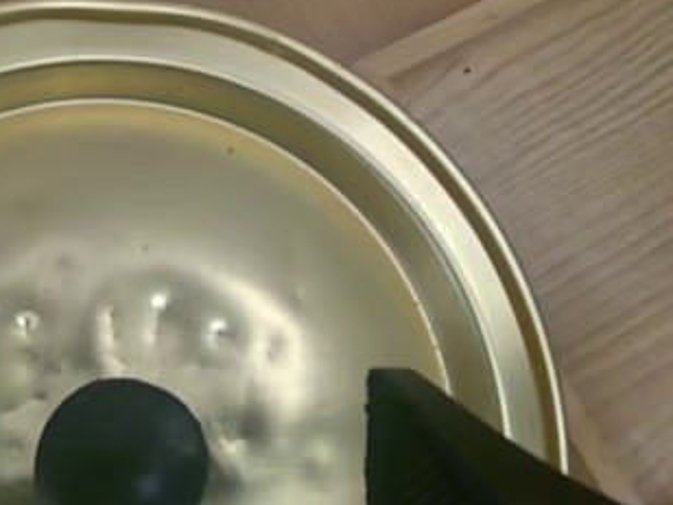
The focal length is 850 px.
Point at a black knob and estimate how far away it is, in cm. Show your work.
Position in the image: (123, 462)
Opposite edges: (40, 438), (204, 492)
Span in pixels = sqrt((204 - 40)^2 + (492 - 438)^2) = 173 px
Physical span ≈ 2.6 cm
Distance from the camera = focal length * physical span / span in pixels = 850 * 2.6 / 173 = 12.8 cm
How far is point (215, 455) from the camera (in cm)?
14.7
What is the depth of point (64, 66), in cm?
16.3
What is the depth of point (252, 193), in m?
0.167
